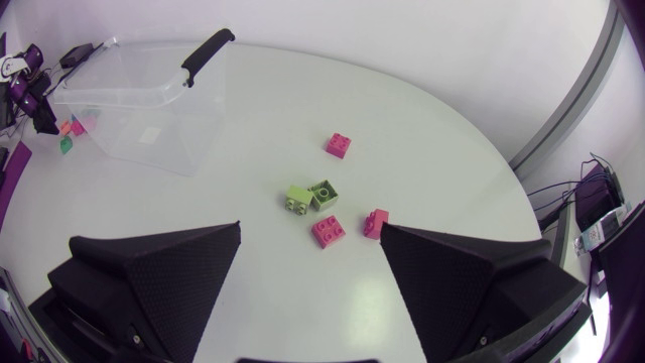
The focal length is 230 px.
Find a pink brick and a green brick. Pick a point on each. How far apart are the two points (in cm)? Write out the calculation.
Pink brick: pixel (328, 231), depth ≈ 28.4 cm
Green brick: pixel (298, 196), depth ≈ 29.4 cm
Gap in the image plane ≈ 5.8 cm
Depth gap = 29.4 − 28.4 = 1.0 cm
Distance = √(gap in the image plane² + depth gap²) = √(5.8² + 1.0²) = 5.9 cm
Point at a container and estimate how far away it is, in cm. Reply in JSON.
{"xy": [146, 107], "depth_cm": 16.8}
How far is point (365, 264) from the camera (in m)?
0.283
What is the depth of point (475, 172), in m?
0.419
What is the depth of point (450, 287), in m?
0.052
